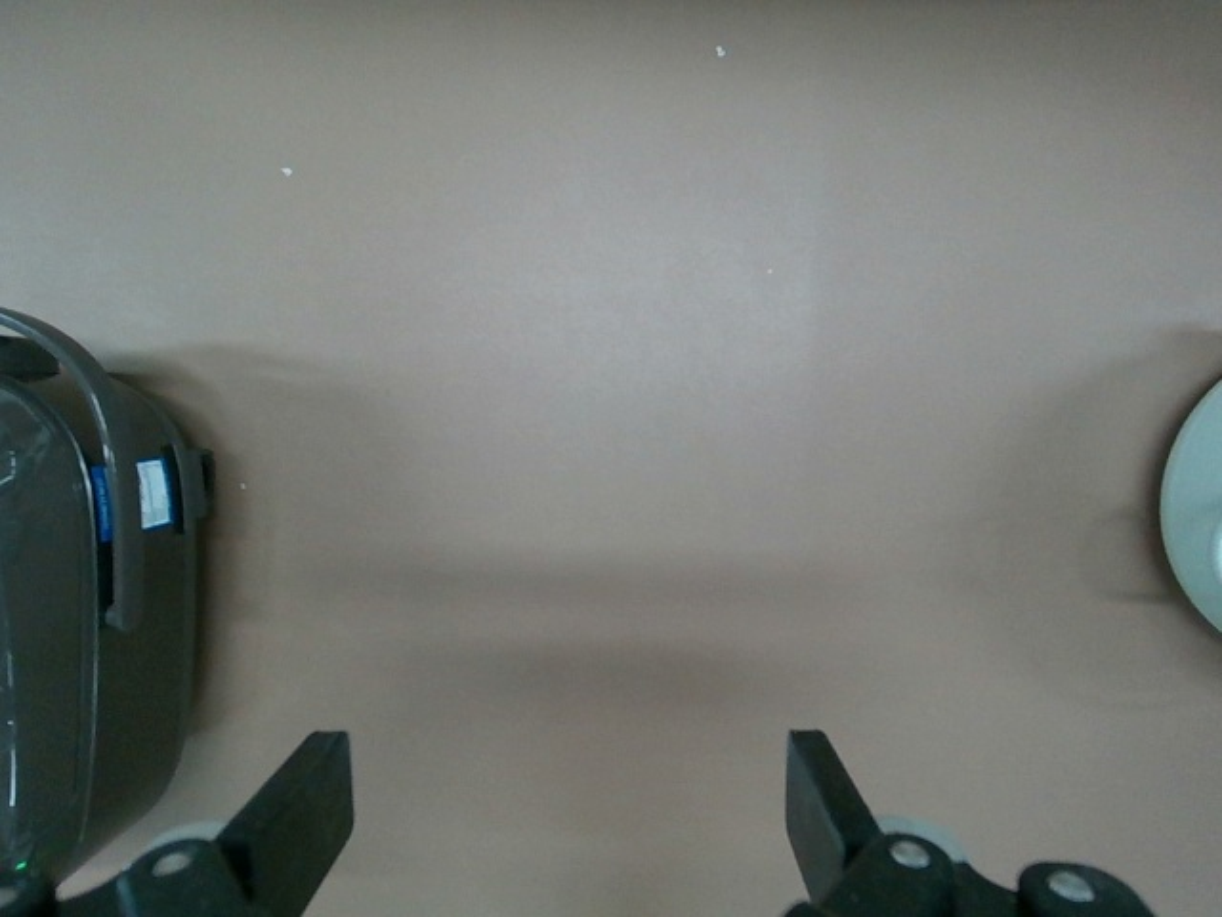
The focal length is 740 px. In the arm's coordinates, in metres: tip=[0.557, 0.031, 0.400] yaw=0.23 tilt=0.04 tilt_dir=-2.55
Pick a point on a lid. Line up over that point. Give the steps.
Lid: at (48, 564)
Where the gripper would land: (625, 492)
Gap right in the image ≈ -0.333 m
Gap up in the image ≈ -0.014 m
Image right, in the arm's axes = (cos(yaw), sin(yaw)) = (cos(0.23), sin(0.23)) = (0.974, 0.228)
Image up, in the arm's axes = (-sin(yaw), cos(yaw)) = (-0.228, 0.974)
Move = gap right × image right + gap up × image up = -0.333 × (0.974, 0.228) + (-0.014) × (-0.228, 0.974) = (-0.321, -0.090) m
Goal = tip + move = (0.557, 0.031) + (-0.321, -0.090) = (0.236, -0.059) m
Length of the move = √((-0.321)² + (-0.090)²) = 0.333 m
Lined up before moving (within 0.02 m)? 0.333 ≥ 0.02, so no
